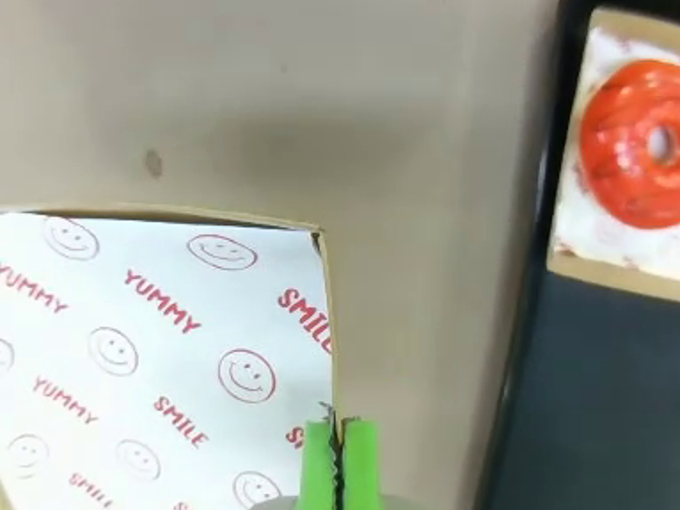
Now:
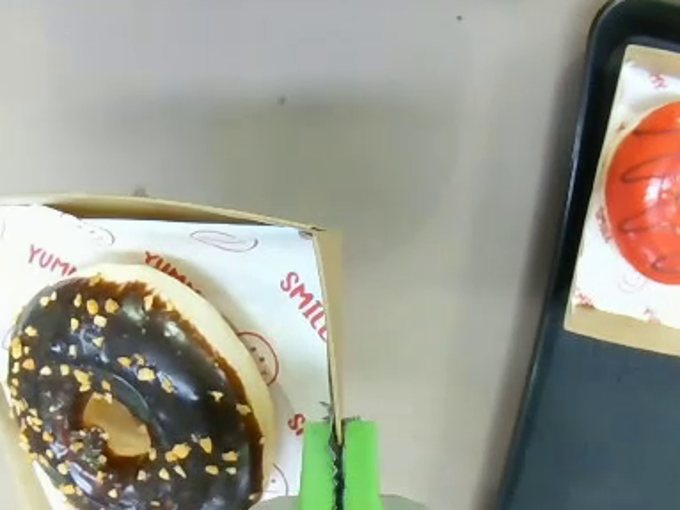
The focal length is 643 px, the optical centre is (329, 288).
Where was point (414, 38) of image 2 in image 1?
[403, 12]
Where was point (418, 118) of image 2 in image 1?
[407, 83]
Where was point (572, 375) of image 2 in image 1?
[559, 321]
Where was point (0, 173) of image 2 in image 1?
[19, 141]
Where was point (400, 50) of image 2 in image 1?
[390, 23]
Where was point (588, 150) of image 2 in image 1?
[562, 106]
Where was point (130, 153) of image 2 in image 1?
[143, 119]
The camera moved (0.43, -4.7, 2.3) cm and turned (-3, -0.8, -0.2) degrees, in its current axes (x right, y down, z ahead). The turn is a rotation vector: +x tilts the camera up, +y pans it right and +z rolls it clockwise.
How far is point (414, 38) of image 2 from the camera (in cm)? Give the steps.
Same point in image 1: (403, 12)
Lens distortion: too large to triangulate
Depth by eye ≈ 31.0 cm
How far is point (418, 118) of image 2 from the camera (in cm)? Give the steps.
Same point in image 1: (407, 83)
Lens distortion: too large to triangulate
Depth by eye ≈ 32.2 cm
